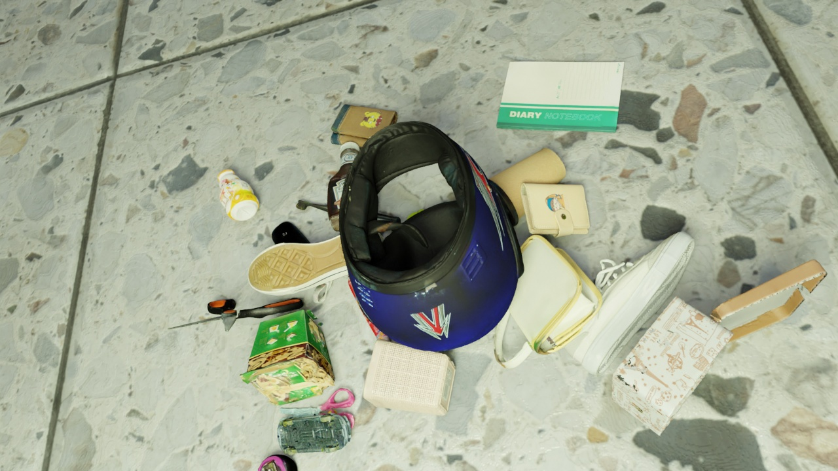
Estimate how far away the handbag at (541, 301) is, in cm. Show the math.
Edge pixels: (545, 238), (505, 368)
Actual size across the view ≈ 19.8 cm
Size in pixels = √((545 - 505)² + (368 - 238)²) = 136 px
Focal length ≈ 600 px
Depth = focal length × actual size / size in pixels = 600 × 19.8 / 136 = 87.4 cm
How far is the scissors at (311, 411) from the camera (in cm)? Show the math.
Edge pixels: (281, 409), (355, 421)
Actual size across the view ≈ 11.7 cm
Size in pixels = √((355 - 281)² + (421 - 409)²) = 75 px
Depth = focal length × actual size / size in pixels = 600 × 11.7 / 75 = 93.6 cm
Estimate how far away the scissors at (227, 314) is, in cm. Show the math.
Edge pixels: (168, 328), (303, 301)
Actual size across the view ≈ 22.4 cm
Size in pixels = √((303 - 168)² + (328 - 301)²) = 138 px
Depth = focal length × actual size / size in pixels = 600 × 22.4 / 138 = 97.4 cm
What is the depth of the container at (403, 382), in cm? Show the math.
Edge pixels: (367, 370), (452, 388)
Actual size across the view ≈ 12.9 cm
Size in pixels = √((452 - 367)² + (388 - 370)²) = 87 px
Depth = focal length × actual size / size in pixels = 600 × 12.9 / 87 = 89.0 cm
